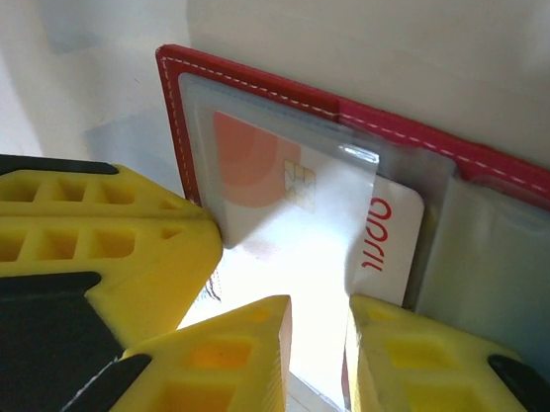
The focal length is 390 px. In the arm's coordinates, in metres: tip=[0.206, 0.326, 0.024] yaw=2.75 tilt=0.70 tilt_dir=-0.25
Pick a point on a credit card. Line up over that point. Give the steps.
Credit card: pixel (287, 189)
Going straight down, the gripper lands at: (333, 300)
Error right in the picture ≈ -0.014 m
Error up in the picture ≈ 0.028 m
Picture right, in the arm's axes = (cos(yaw), sin(yaw)) = (cos(2.75), sin(2.75)) = (-0.924, 0.382)
Picture up, in the arm's axes = (-sin(yaw), cos(yaw)) = (-0.382, -0.924)
Move = error right × picture right + error up × picture up = -0.014 × (-0.924, 0.382) + 0.028 × (-0.382, -0.924) = (0.002, -0.031) m
Target = tip + move = (0.206, 0.326) + (0.002, -0.031) = (0.208, 0.295) m
Distance to move = √(0.002² + (-0.031)²) = 0.031 m
Lined up before the move (within 0.02 m)? 0.031 ≥ 0.02, so no
